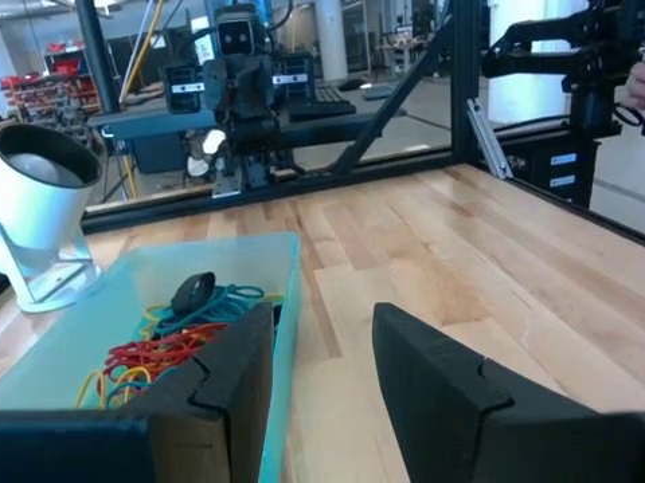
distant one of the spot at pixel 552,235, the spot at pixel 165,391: The spot at pixel 552,235.
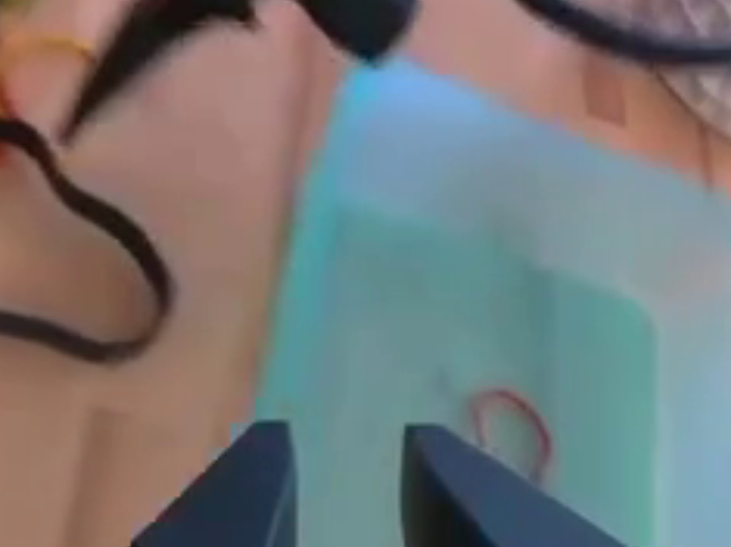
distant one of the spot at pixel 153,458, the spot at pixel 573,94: The spot at pixel 573,94.
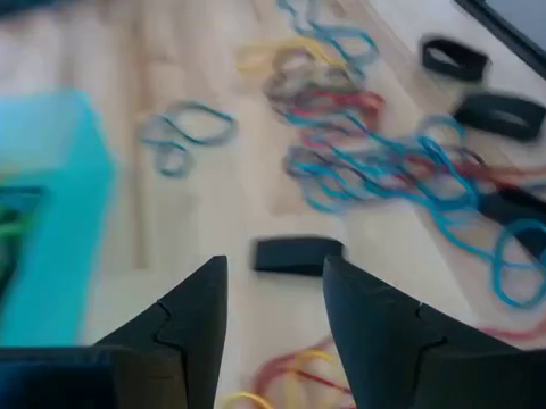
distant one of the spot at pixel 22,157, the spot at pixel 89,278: The spot at pixel 22,157.
